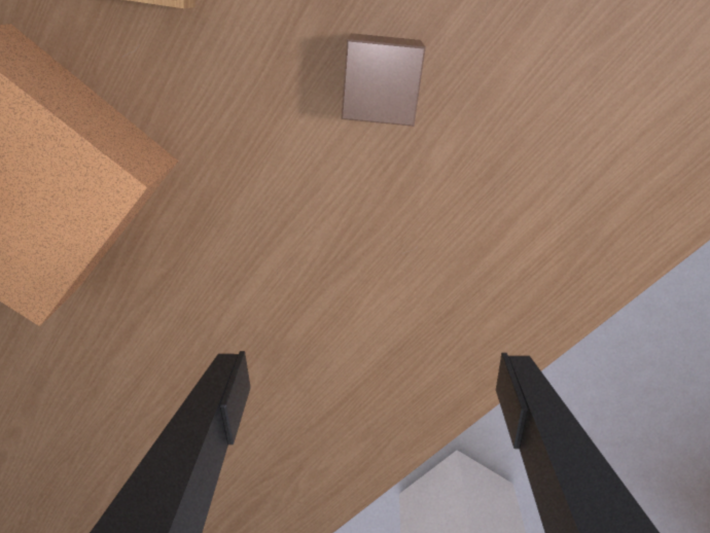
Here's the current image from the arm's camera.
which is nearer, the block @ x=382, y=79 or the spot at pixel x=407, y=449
It's the block @ x=382, y=79.
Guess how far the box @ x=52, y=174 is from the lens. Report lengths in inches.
About 12.2 in.
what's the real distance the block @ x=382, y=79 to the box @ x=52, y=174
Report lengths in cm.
approx 21.4 cm
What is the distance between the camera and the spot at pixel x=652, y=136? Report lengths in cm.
33.7 cm.
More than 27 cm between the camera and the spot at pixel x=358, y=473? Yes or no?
Yes
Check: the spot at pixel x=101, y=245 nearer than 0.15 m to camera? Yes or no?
No
